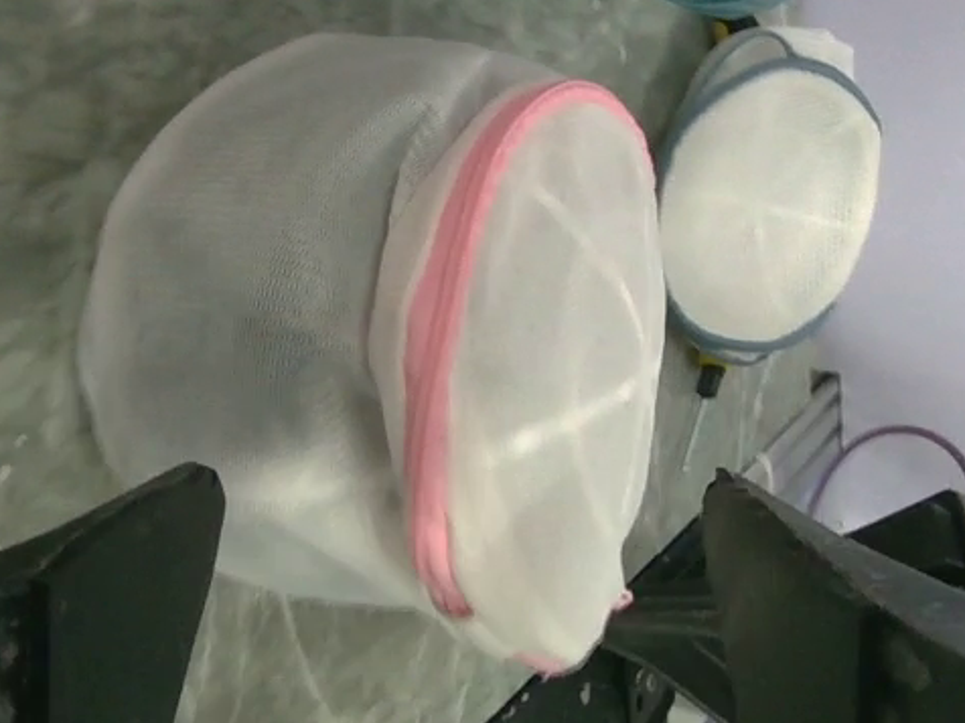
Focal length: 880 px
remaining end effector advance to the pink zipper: 4.1 centimetres
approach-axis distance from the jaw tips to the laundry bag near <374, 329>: 3.8 centimetres
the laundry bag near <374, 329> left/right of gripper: left
